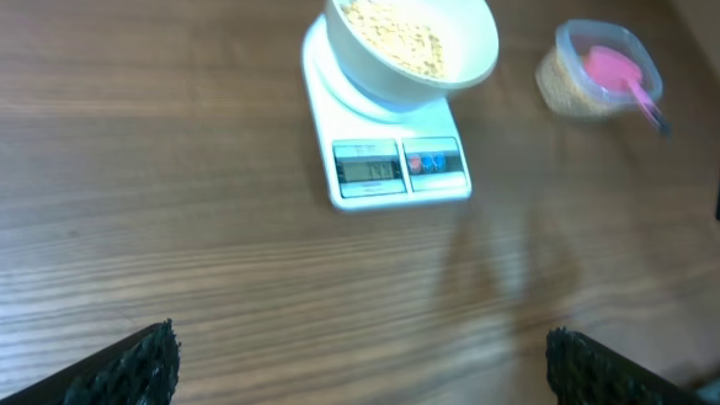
**I'm trying to tell which is farther from the camera, the spot at column 619, row 401 or the bowl at column 470, row 60.**
The bowl at column 470, row 60 is the farther one.

**What's nearer the camera in this picture, the spot at column 196, row 170 or the spot at column 612, row 278?**
That's the spot at column 196, row 170.

**In this image, is the spot at column 62, row 90 over 14 cm away from the camera? Reply YES or NO.**
YES

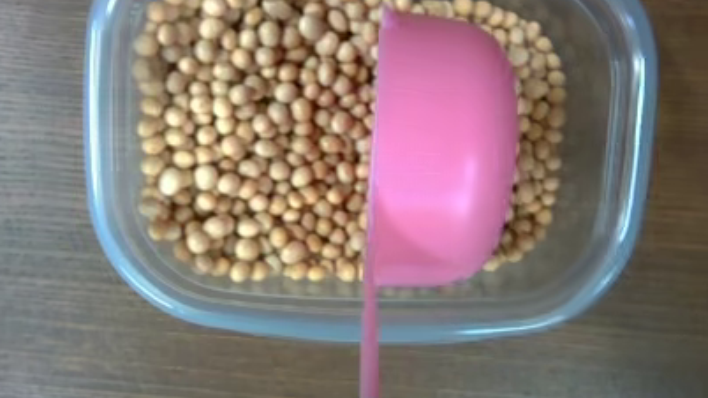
**What's nearer the camera in this picture, the spot at column 90, row 388 or the bean-filled tub at column 617, row 127?**
That's the bean-filled tub at column 617, row 127.

**In this image, is the spot at column 302, row 354 over 50 cm away from the camera? Reply YES or NO.**
NO

